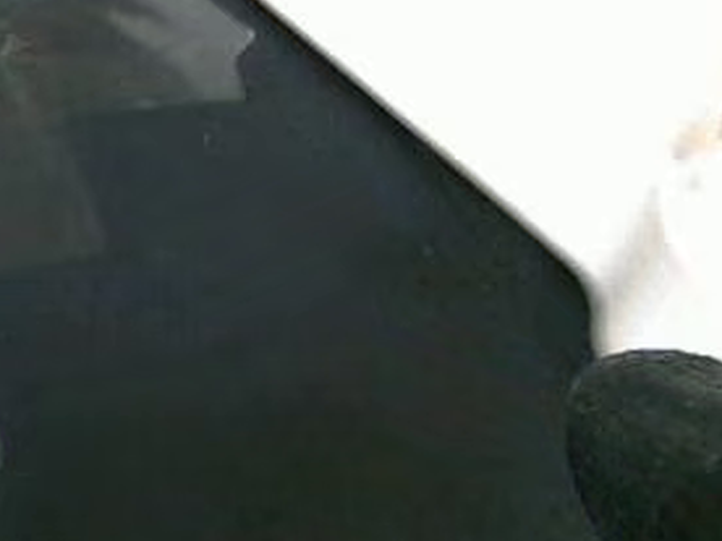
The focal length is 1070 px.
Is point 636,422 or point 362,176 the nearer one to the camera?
point 636,422

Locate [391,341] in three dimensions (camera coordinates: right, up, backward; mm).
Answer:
(5, -14, -213)

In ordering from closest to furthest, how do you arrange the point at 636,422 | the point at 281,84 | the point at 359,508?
1. the point at 636,422
2. the point at 359,508
3. the point at 281,84

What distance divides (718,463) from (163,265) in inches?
5.90

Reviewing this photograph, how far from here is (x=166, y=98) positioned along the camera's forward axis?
0.826 ft

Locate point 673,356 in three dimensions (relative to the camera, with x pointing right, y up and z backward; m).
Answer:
(0.029, -0.008, -0.103)

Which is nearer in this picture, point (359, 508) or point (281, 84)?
point (359, 508)

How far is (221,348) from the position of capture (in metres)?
0.204

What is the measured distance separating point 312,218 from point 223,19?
7.3cm

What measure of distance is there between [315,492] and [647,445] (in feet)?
0.342

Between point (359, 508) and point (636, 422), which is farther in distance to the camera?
point (359, 508)

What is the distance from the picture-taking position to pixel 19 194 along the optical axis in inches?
8.74

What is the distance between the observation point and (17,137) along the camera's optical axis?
0.234 metres

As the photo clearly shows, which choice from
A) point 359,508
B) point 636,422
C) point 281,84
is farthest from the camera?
point 281,84

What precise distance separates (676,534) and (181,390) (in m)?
0.124

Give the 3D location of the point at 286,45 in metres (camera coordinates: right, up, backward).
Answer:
(-0.019, 0.057, -0.272)

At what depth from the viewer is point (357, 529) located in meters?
0.185

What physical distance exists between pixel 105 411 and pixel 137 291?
0.098 ft

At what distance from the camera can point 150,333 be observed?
20.3 cm

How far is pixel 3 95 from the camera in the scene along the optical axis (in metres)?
0.243

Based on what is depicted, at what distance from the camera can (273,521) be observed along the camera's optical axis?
18.2 centimetres

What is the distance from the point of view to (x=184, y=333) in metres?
0.204
